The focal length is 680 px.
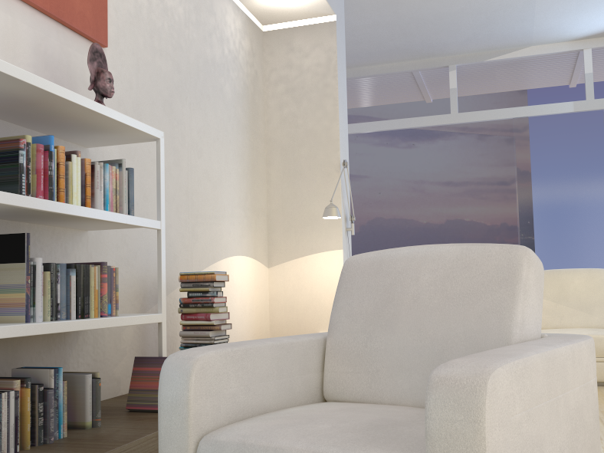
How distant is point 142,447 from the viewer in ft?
8.68

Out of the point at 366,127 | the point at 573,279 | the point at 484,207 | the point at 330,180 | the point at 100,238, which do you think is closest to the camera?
the point at 100,238

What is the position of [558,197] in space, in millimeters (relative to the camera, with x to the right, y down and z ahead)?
(3000, -339, 8029)

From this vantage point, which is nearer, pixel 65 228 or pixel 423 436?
pixel 423 436

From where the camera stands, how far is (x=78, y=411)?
285 centimetres

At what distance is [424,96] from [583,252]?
3280 millimetres

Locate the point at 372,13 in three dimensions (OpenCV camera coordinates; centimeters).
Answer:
(73, -221, 712)

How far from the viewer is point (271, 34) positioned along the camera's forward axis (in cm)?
644

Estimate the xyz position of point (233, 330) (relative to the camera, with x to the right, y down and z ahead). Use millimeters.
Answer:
(-547, 831, 5386)

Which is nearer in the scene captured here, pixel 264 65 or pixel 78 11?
pixel 78 11

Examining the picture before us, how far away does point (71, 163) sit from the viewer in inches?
111

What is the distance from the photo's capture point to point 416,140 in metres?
14.1

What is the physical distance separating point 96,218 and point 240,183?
2.86m

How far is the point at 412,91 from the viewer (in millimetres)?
9662

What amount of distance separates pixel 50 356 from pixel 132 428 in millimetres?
663

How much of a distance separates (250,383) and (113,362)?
208 centimetres

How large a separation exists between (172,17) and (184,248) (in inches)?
62.4

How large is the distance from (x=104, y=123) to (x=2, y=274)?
896 mm

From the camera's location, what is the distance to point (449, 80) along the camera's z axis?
8.50 m

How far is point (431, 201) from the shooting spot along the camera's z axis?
46.2 feet

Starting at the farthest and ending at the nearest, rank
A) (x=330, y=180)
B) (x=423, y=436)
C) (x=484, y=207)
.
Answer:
(x=484, y=207) > (x=330, y=180) > (x=423, y=436)

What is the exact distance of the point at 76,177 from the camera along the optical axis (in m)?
2.86

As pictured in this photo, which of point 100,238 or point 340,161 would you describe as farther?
point 340,161
